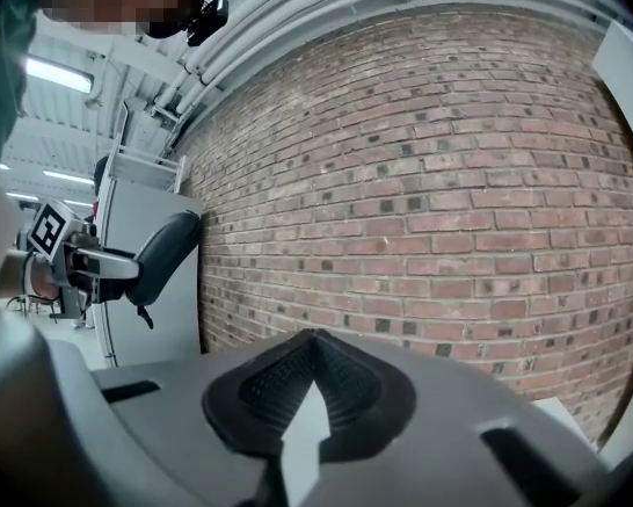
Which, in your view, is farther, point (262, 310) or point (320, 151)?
point (262, 310)

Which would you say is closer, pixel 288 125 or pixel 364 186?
pixel 364 186

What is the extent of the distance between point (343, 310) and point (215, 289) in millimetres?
764

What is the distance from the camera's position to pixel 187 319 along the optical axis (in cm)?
84.4

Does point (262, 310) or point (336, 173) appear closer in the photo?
point (336, 173)

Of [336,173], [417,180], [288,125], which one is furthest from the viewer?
[288,125]

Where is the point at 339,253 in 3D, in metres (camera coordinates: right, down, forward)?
(0.073, 0.000, 0.561)

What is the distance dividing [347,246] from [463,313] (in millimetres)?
387

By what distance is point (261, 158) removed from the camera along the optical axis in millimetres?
769

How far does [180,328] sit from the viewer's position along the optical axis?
31.64 inches

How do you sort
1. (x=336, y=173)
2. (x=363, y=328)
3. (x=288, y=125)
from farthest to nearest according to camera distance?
(x=288, y=125)
(x=336, y=173)
(x=363, y=328)

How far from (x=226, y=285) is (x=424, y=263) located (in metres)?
0.89

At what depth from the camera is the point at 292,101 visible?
2.281 ft

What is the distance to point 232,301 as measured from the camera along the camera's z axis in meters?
0.83

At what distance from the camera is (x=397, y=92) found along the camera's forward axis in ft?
1.50

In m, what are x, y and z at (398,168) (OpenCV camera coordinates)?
(0.249, -0.255, 0.471)

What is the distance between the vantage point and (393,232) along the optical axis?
1.576 feet

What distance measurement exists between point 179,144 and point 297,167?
2165 millimetres

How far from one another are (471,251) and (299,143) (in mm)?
721

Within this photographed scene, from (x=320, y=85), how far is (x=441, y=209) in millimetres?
762

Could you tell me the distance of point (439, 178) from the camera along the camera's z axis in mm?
413

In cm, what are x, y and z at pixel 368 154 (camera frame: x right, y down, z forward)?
(17.1, -32.3, 51.7)

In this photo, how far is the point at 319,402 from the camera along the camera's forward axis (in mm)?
437
